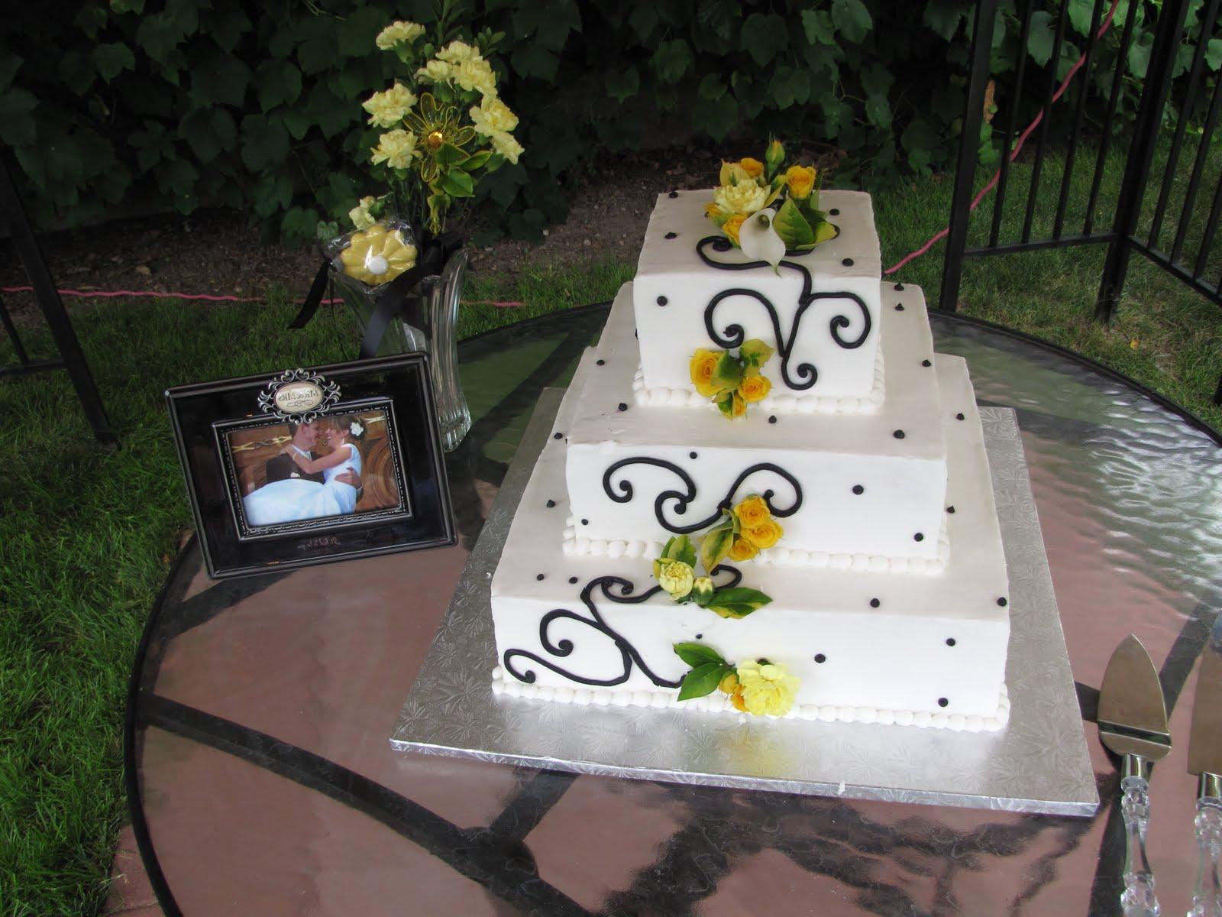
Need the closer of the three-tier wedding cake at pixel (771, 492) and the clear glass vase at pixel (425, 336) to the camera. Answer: The three-tier wedding cake, it seems.
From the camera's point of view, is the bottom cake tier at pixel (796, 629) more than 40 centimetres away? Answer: Yes.
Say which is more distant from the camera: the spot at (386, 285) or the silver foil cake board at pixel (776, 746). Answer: The more distant is the spot at (386, 285).
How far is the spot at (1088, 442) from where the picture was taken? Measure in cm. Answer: The depth is 133.5 centimetres.
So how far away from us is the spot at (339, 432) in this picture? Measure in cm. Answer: 120.5 centimetres from the camera.
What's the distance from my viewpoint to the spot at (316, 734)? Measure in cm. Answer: The camera is 108.9 centimetres from the spot at (316, 734).
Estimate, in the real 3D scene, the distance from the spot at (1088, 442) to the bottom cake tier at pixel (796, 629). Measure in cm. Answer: I get 41.7 centimetres.
